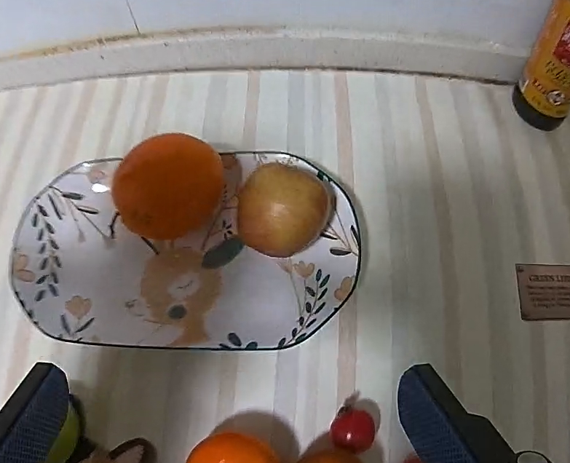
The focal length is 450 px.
depth reading for the point at (134, 252) (cm): 34.7
the point at (535, 161) depth from viewpoint (cm): 39.2
3D distance between the point at (133, 381) and the point at (134, 252) (cm): 10.4
distance between the point at (360, 380) and the point at (53, 282) (cm): 25.5
dist the point at (535, 161) to the point at (317, 258) (cm): 24.6
the point at (133, 381) distance from lens (cm): 31.1
camera depth of the point at (317, 258) (cm): 34.1
the point at (53, 282) depth (from camera) (cm): 33.3
